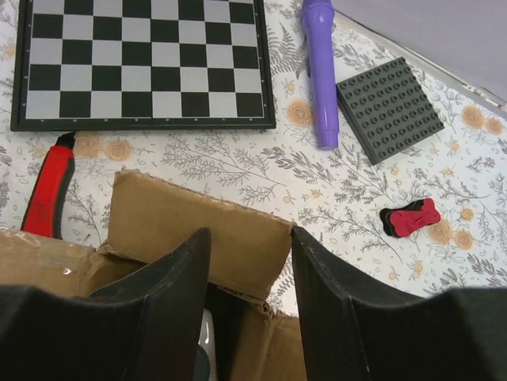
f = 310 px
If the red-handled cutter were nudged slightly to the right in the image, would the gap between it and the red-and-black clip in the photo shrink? Yes.
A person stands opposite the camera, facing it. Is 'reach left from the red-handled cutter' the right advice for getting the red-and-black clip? Yes.
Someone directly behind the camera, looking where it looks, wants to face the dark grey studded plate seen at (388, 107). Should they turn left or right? Right.
